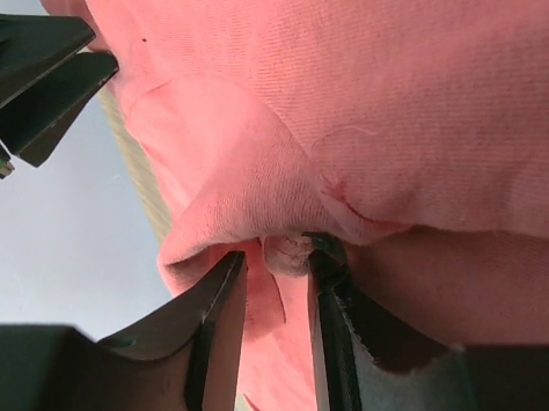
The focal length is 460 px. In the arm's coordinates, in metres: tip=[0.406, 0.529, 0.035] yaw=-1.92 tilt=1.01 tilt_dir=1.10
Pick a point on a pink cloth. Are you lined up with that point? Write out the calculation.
Pink cloth: pixel (425, 97)
Going straight down, the gripper lands at: (275, 262)
Offset right in the picture ≈ 0.041 m
Offset up in the picture ≈ 0.082 m
Picture right, in the arm's axes = (cos(yaw), sin(yaw)) = (cos(-1.92), sin(-1.92)) = (-0.342, -0.940)
Picture up, in the arm's axes = (-sin(yaw), cos(yaw)) = (0.940, -0.342)
Move = offset right × picture right + offset up × picture up = 0.041 × (-0.342, -0.940) + 0.082 × (0.940, -0.342) = (0.063, -0.067) m
New position = tip + move = (0.406, 0.529) + (0.063, -0.067) = (0.469, 0.462) m
Length of the move = √(0.063² + (-0.067)²) = 0.092 m
Lined up (within 0.02 m)? 0.092 ≥ 0.02, so no
